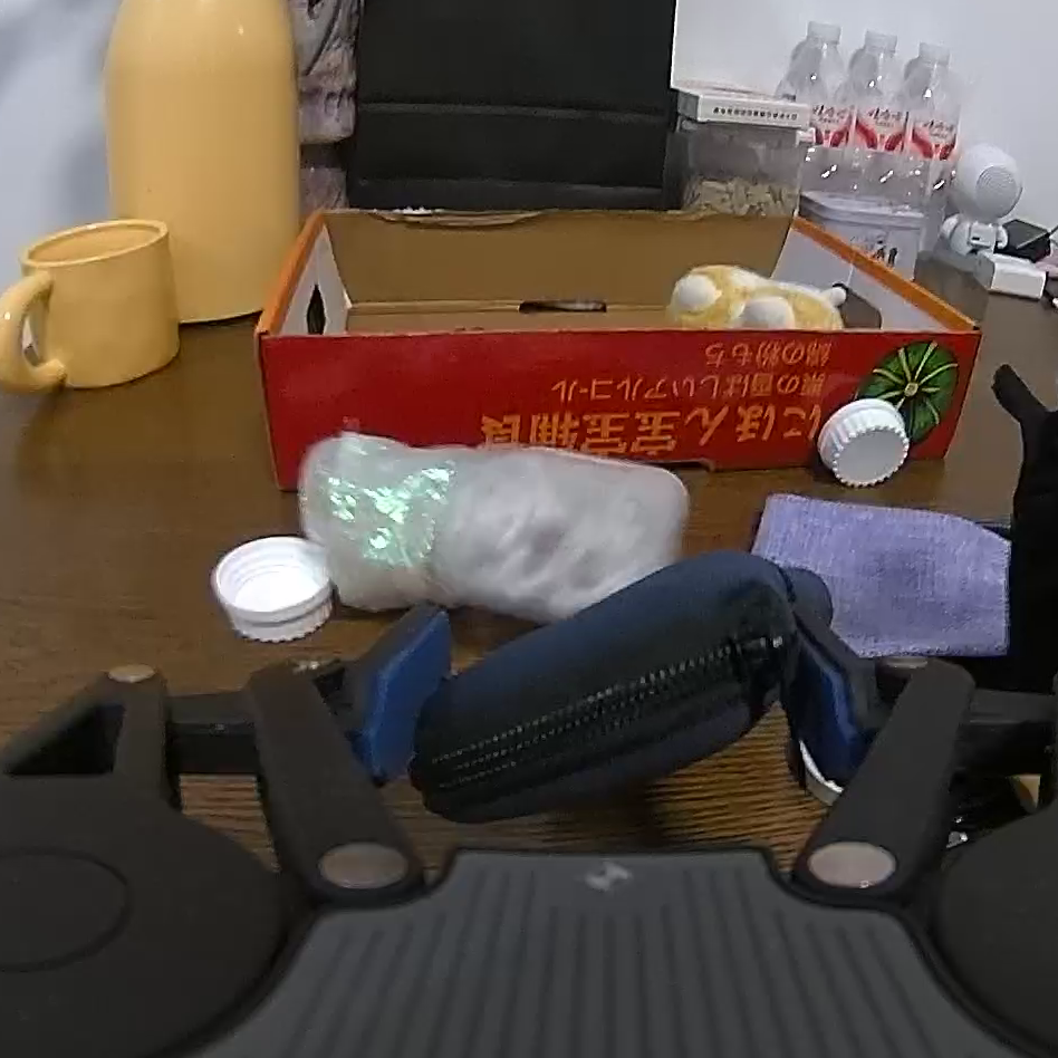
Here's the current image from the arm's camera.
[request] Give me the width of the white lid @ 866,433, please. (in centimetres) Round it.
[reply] Approximately 4 cm
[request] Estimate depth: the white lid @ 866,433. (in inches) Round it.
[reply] Approximately 14 in
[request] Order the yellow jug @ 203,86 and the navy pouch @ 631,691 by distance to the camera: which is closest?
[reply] The navy pouch
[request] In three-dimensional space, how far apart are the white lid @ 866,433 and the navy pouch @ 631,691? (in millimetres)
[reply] Approximately 256 mm
